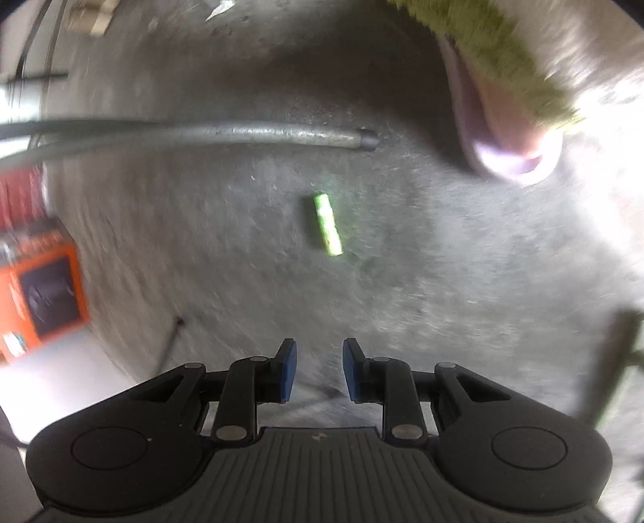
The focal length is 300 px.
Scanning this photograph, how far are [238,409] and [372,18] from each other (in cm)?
33.0

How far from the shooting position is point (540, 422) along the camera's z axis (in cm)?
4.9

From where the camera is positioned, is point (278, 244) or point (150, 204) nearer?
point (278, 244)

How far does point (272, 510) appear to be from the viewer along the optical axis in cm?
3.6

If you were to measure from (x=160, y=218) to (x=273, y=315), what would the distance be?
292mm

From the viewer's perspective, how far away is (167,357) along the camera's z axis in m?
0.70

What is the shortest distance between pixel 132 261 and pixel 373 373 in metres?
0.71

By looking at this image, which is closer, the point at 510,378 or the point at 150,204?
the point at 510,378

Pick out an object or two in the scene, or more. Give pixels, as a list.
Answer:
- orange carton (44,298)
- grey pipe (261,135)
- fuzzy green-trimmed slipper (495,52)

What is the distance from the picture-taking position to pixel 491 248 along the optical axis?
26.2 cm

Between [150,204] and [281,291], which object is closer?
[281,291]

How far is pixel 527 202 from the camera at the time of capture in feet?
0.76

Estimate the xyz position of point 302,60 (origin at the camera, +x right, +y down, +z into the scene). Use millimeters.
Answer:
(-19, -235, 270)

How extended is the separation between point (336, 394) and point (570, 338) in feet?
1.07

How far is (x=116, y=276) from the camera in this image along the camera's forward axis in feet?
2.37

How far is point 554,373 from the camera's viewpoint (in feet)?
0.84

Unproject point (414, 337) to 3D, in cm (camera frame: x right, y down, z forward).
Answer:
(10.7, 7.2, 32.6)

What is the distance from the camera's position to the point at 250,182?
36.4 cm
